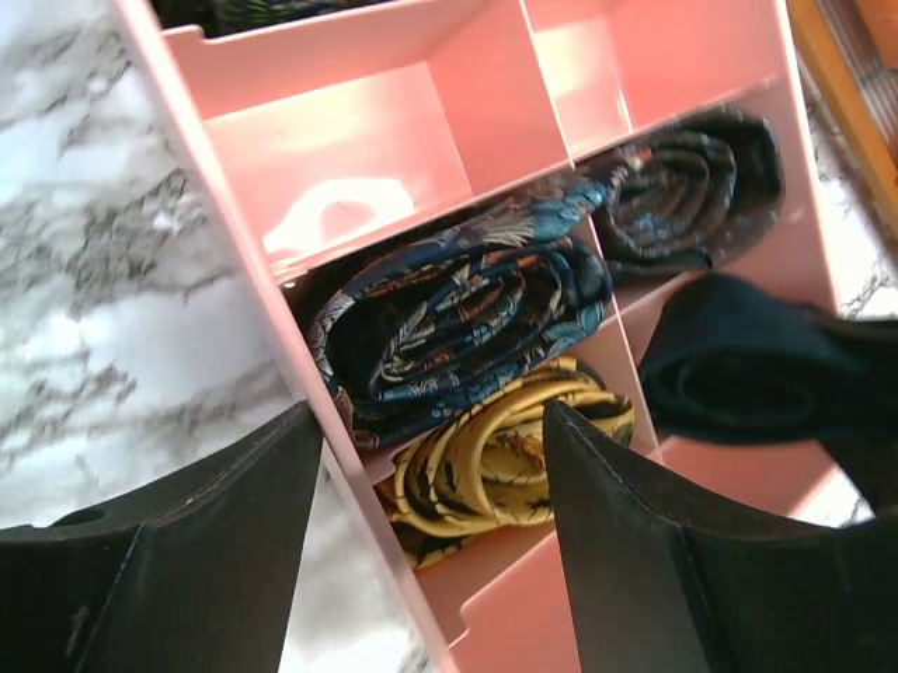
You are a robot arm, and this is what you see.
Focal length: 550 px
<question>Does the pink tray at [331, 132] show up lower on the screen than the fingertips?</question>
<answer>no</answer>
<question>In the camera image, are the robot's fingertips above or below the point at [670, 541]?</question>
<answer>above</answer>
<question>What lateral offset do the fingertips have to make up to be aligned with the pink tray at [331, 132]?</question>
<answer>left by 4.1cm</answer>
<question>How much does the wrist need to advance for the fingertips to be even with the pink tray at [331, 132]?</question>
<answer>11.8cm</answer>
